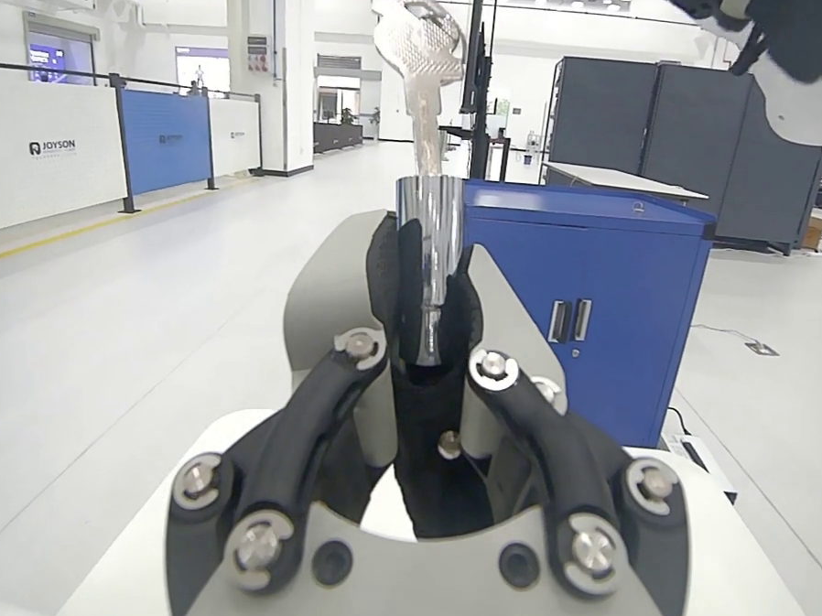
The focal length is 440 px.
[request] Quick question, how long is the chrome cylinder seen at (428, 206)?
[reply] 1.9 inches
